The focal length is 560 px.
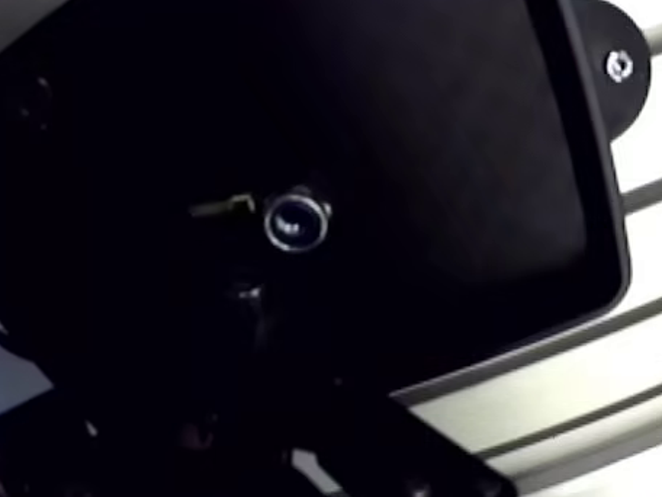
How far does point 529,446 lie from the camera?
226 millimetres

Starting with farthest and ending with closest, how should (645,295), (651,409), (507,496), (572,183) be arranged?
1. (651,409)
2. (645,295)
3. (572,183)
4. (507,496)

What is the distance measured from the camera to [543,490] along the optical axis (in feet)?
0.750

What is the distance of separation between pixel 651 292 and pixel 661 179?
0.045 meters

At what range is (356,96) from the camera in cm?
14.5

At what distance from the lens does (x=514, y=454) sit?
229mm

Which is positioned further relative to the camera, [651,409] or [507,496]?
[651,409]

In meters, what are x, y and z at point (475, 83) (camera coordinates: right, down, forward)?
(0.038, -0.044, 0.141)

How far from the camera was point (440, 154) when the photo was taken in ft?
0.500

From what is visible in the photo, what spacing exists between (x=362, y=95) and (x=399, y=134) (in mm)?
15

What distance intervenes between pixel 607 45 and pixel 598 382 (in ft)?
0.452

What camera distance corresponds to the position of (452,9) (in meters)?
0.132

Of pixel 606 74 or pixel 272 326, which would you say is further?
pixel 272 326

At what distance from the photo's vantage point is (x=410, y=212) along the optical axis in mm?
162

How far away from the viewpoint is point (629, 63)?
130 millimetres

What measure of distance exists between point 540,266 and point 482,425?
82mm

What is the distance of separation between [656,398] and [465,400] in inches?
3.64

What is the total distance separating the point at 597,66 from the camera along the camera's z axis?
13.2 centimetres

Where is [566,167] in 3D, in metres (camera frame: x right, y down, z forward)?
(0.069, -0.024, 0.152)

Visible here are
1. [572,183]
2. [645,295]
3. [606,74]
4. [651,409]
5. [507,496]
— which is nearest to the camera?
[507,496]

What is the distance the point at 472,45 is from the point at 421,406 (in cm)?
13.7

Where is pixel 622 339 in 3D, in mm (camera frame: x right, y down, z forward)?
(113, 35, 193)

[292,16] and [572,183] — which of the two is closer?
[292,16]
